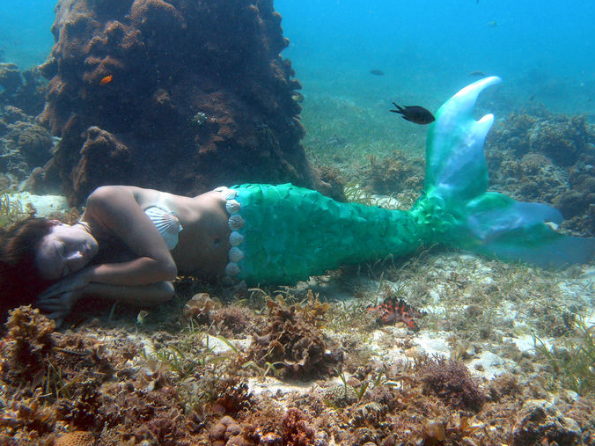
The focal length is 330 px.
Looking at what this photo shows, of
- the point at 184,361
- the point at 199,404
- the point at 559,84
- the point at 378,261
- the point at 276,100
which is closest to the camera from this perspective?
the point at 199,404

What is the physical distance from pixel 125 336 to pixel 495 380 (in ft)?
10.8

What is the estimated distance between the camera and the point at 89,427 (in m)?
2.13

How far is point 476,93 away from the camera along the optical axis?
5.71m

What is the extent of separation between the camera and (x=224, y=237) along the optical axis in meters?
4.16

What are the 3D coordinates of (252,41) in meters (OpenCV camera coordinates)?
(-0.86, -3.45, 6.16)

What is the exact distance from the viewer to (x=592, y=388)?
298 centimetres

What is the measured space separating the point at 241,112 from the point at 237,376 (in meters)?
4.63

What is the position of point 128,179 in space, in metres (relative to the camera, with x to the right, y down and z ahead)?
(-2.71, -0.69, 5.27)

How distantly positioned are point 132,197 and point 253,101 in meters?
3.45

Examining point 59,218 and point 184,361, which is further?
point 59,218

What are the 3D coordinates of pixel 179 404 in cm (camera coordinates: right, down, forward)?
(-79, 122, 229)

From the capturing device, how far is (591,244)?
17.7 feet

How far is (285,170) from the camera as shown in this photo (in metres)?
6.12

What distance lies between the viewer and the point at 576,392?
300 cm

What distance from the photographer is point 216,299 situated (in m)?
3.83

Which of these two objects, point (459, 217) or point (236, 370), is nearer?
point (236, 370)

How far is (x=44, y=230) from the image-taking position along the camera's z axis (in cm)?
309

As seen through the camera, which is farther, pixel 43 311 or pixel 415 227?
pixel 415 227

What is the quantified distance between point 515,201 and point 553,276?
1341 millimetres

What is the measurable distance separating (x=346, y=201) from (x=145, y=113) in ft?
14.6

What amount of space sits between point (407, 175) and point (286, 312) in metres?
6.86

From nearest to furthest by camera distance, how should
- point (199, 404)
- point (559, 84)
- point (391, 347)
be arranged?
point (199, 404)
point (391, 347)
point (559, 84)
